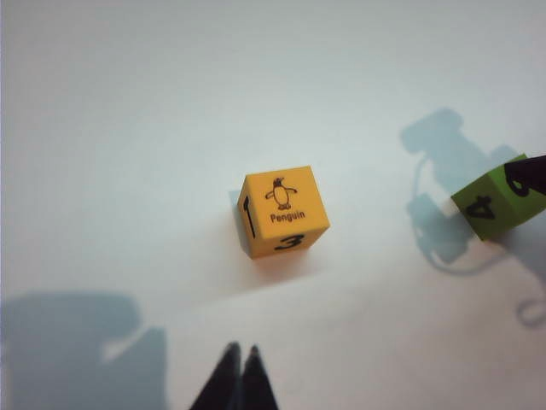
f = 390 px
Is the green block inside 40 cm of the manipulator's finger tips? Answer yes or no.
Answer:
Yes.
